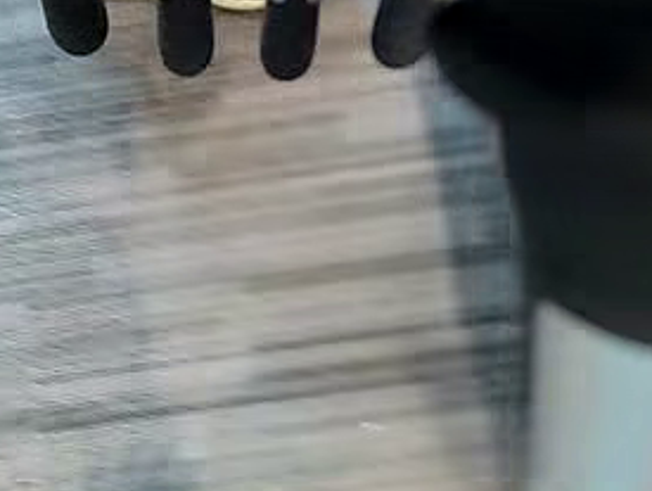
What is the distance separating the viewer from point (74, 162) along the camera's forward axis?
23.00 inches

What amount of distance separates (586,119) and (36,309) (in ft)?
1.808

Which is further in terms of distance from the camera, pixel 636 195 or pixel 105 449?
pixel 105 449

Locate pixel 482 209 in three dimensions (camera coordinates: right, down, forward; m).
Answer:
(0.123, -0.029, 0.592)

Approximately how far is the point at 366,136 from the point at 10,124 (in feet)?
0.942

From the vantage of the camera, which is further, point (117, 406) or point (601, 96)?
point (117, 406)

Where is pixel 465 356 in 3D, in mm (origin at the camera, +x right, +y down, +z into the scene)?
(105, 83, 576)

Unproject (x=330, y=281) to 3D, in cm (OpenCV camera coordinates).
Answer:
(0.3, 2.7, 57.9)

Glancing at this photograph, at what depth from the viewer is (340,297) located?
1.896ft

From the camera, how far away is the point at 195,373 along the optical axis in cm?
56.5

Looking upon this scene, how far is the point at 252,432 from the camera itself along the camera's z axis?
0.561 m

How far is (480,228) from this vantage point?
1.936 ft

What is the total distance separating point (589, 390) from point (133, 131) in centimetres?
49.2

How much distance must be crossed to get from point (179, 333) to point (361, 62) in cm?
26.3

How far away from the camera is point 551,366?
0.549 ft

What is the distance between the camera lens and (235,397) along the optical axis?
22.18 inches

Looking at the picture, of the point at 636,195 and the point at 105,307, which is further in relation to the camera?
the point at 105,307

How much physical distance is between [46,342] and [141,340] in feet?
0.233

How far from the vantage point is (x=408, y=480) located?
56.2cm

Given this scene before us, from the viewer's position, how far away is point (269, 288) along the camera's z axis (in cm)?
57.7

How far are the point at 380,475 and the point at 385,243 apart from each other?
6.73 inches
